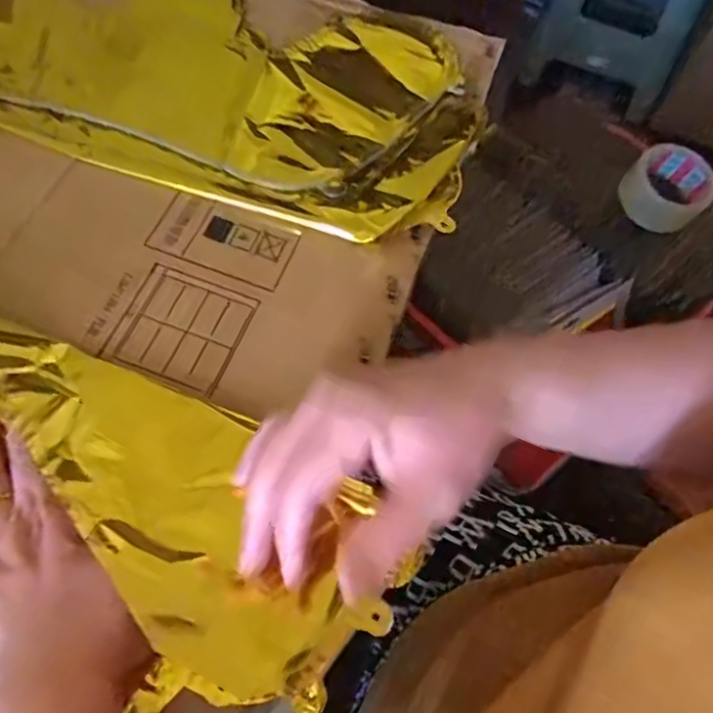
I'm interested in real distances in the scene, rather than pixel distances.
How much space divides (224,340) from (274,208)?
105 millimetres

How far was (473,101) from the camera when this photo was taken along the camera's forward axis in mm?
495

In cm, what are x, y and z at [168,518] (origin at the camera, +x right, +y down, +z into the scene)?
(-9.1, 7.8, 27.6)

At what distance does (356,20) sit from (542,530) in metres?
0.46

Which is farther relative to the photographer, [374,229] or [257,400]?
[374,229]

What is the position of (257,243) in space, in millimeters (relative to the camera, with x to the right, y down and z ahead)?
(-67, -74, 398)

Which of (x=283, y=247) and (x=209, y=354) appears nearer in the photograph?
(x=209, y=354)

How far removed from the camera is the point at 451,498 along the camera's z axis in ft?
0.74

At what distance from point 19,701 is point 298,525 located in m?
0.14

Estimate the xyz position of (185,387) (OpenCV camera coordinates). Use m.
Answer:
(-0.099, 0.019, 0.338)

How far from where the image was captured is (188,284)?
0.38m

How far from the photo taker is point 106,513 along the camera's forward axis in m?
0.27

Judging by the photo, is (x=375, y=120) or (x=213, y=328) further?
(x=375, y=120)

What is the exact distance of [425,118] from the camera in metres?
0.47

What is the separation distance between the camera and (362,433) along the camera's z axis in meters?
0.23

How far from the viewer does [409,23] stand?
20.68 inches

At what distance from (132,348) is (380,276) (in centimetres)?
16.2

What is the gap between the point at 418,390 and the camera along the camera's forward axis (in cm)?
24.4

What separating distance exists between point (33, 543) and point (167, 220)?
224 mm

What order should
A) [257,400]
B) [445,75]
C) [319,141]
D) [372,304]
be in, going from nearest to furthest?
[257,400] → [372,304] → [319,141] → [445,75]

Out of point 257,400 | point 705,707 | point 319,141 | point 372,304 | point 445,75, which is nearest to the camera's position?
point 705,707

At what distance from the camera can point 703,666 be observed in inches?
6.71

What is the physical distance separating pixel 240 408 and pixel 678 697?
238 mm
